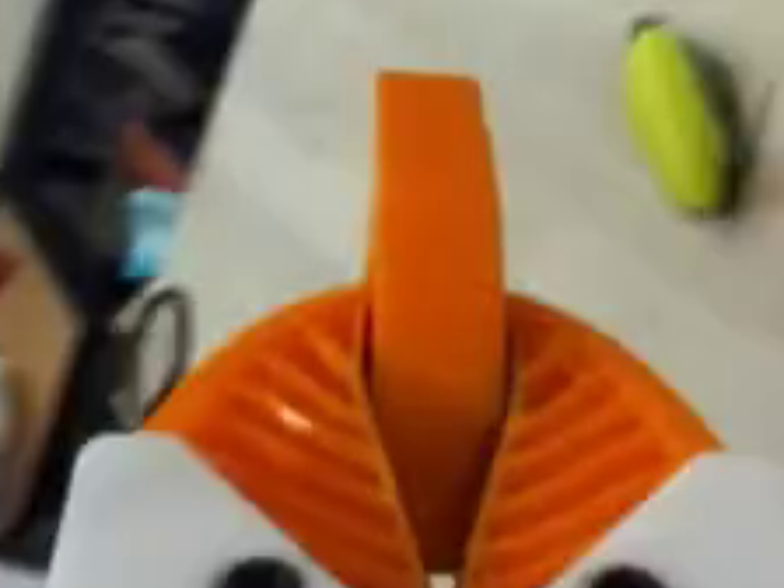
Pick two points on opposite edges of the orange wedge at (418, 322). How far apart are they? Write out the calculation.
Actual size ≈ 1.9 cm
Edges: (369, 322), (505, 322)
Size in pixels = 505 - 369 = 136 px
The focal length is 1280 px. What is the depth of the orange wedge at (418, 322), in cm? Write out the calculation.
Distance = focal length × actual size / size in pixels = 1280 × 1.9 / 136 = 17.9 cm
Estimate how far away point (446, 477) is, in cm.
17.6
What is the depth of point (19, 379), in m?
1.50
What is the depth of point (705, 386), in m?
0.48
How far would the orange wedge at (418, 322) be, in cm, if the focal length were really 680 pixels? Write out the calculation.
Distance = focal length × actual size / size in pixels = 680 × 1.9 / 136 = 9.5 cm
